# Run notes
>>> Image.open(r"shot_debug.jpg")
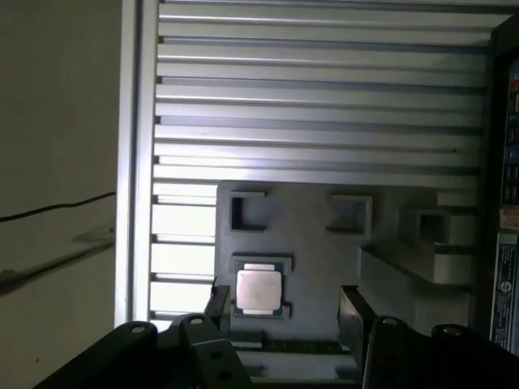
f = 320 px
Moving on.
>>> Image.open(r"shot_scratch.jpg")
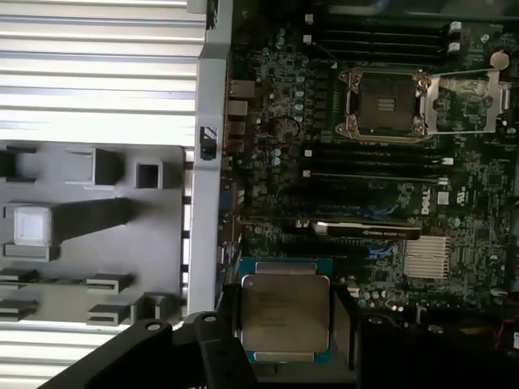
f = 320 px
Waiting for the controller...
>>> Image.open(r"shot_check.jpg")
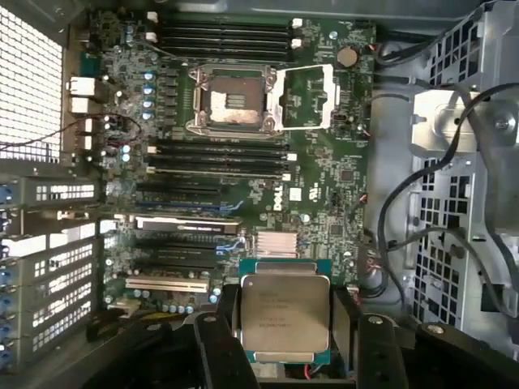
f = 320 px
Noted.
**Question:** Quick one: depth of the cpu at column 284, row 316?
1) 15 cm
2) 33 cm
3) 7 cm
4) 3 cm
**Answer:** 1

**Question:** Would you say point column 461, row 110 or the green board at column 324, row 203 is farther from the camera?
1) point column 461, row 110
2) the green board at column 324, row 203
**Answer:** 2

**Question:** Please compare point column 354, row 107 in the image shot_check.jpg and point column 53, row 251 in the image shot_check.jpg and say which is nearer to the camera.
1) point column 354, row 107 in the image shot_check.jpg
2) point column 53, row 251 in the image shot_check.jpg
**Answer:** 2

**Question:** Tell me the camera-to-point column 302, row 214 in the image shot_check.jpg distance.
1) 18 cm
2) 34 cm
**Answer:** 2

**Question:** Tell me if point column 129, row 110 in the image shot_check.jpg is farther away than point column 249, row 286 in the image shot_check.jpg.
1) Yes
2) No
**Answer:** 1

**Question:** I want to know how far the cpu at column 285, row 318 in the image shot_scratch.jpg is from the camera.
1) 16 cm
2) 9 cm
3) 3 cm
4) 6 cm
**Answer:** 1

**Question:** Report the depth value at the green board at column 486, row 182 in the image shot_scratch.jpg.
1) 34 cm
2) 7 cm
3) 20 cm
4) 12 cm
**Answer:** 1

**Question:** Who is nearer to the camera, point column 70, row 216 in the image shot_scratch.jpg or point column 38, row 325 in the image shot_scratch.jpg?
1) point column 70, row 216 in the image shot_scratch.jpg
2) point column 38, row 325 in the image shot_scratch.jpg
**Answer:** 1

